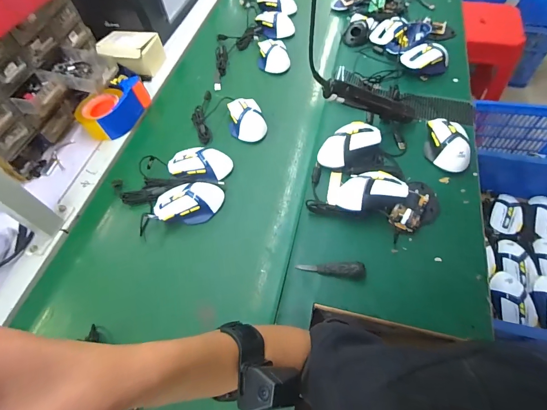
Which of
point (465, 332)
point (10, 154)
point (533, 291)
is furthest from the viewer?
point (533, 291)

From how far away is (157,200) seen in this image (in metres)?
0.594

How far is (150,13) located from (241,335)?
2.821 feet

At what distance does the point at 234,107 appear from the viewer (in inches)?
26.90

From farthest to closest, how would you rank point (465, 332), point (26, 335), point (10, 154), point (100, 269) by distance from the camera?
1. point (10, 154)
2. point (100, 269)
3. point (465, 332)
4. point (26, 335)

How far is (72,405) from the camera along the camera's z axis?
174 millimetres

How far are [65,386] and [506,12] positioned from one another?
170.9 centimetres

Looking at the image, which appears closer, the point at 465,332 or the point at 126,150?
the point at 465,332

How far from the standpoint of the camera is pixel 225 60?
0.815 metres

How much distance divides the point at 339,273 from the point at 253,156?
297 mm

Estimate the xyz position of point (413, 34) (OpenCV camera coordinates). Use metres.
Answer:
(0.342, -0.416, 0.785)

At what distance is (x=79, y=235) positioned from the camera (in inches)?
23.08

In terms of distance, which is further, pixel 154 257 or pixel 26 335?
pixel 154 257

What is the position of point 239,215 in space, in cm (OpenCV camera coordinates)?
(-6.3, 2.0, 58.5)

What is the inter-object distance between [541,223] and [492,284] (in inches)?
9.27

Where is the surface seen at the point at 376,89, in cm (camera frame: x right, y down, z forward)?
(22.8, -25.6, 71.2)

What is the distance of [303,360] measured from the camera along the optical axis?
0.348 meters

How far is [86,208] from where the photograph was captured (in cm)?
61.4

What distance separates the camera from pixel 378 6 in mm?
880

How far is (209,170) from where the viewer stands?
0.608 meters

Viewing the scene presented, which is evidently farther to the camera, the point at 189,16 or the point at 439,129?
the point at 189,16

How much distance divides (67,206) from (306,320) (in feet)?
1.618
